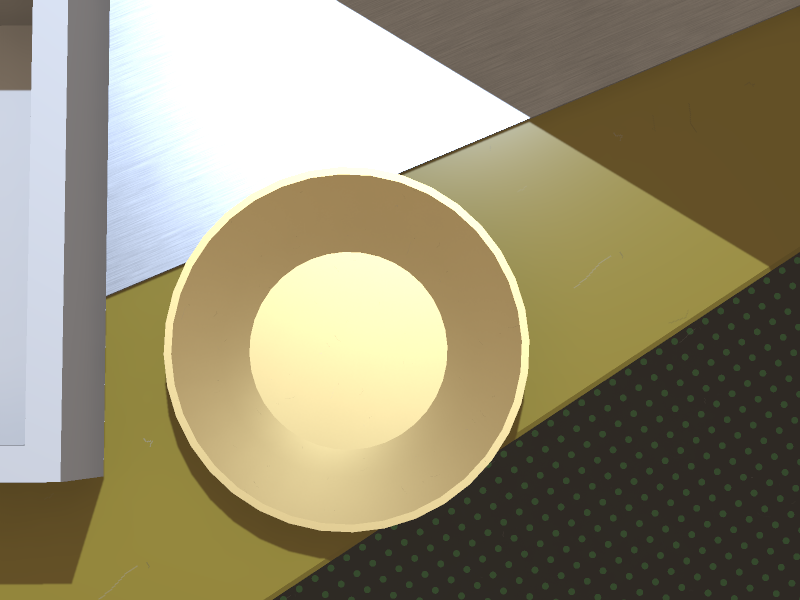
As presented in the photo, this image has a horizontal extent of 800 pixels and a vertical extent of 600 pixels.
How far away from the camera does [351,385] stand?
605mm

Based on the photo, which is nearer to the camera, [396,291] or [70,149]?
[70,149]

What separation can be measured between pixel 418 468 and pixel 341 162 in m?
0.13

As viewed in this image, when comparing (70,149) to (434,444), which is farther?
(434,444)

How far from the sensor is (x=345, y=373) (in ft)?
1.99

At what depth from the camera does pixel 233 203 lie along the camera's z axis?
2.012 ft

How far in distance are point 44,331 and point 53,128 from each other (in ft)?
0.24

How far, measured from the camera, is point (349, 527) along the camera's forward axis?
1.906 feet

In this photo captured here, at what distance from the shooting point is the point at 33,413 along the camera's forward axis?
53.1 cm

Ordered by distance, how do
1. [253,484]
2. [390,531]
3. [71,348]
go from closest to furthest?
[71,348]
[253,484]
[390,531]

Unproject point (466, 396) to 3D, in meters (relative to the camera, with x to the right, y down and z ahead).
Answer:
(0.027, 0.039, 0.598)

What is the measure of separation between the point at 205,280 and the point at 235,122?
0.230 ft

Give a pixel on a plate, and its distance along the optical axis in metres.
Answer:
(346, 349), 0.606 metres

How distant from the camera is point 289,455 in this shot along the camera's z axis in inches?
23.54

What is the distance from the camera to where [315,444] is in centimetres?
60.3

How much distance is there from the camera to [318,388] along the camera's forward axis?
605 mm

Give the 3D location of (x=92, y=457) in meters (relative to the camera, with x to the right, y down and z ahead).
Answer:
(-0.121, 0.062, 0.583)
